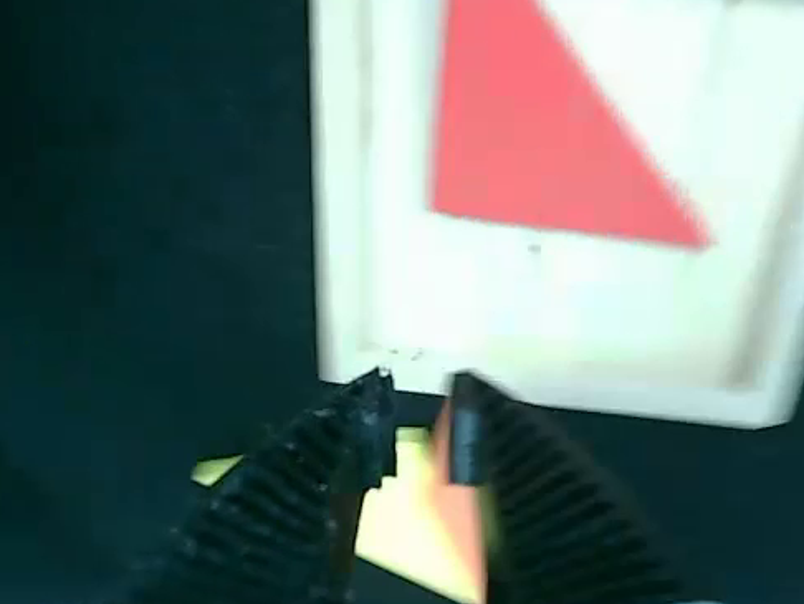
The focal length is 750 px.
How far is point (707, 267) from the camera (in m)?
0.196
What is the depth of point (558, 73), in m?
0.169
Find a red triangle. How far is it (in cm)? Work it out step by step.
Pixel: (536, 143)
Edges: (432, 184), (586, 73)
Size in pixels = √((586 − 432)² + (184 − 73)²) = 190 px
Physical size ≈ 4.4 cm
Depth = focal length × physical size ÷ size in pixels = 750 × 4.4 ÷ 190 = 17.4 cm
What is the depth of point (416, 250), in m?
0.195
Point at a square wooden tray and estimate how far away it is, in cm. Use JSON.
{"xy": [346, 159], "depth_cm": 18.3}
